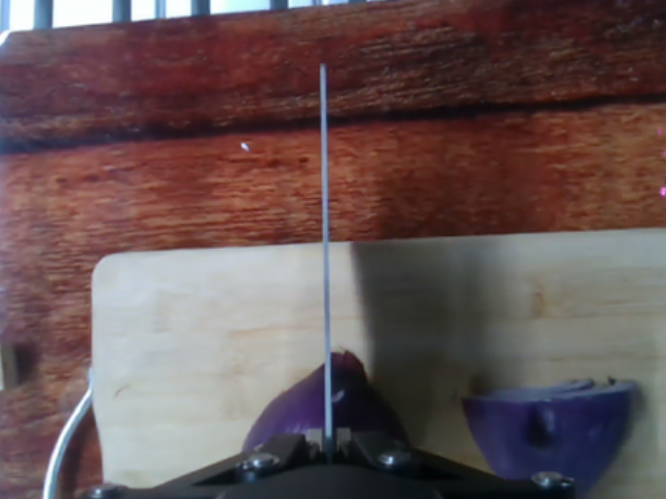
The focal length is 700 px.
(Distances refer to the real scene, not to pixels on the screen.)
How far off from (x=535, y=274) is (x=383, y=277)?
0.228 ft

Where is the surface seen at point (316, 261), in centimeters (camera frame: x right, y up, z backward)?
(-0.8, -0.6, -32.3)

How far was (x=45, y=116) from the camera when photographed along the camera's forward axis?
350mm

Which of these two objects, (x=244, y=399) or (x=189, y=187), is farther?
(x=189, y=187)

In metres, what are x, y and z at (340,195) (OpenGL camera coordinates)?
(0.004, 0.027, -0.343)

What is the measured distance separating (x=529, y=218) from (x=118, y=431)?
21.7 cm

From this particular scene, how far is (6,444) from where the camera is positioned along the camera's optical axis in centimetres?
33.3

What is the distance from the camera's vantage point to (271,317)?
320 millimetres

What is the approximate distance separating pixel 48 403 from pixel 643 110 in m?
0.321

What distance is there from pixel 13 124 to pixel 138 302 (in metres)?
0.114

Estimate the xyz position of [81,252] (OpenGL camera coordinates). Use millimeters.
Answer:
(-122, -2, -342)

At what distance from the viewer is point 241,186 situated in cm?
34.4

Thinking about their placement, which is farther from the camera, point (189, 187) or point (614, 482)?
point (189, 187)

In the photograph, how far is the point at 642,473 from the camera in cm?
31.0

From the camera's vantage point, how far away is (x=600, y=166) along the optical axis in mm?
341

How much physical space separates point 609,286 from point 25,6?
0.317 metres

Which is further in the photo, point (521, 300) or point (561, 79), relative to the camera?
point (561, 79)

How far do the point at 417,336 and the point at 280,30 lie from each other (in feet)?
0.548

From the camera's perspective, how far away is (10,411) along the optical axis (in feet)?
1.097

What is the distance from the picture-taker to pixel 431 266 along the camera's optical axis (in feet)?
1.056

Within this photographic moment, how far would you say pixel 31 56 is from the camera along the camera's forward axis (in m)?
0.353
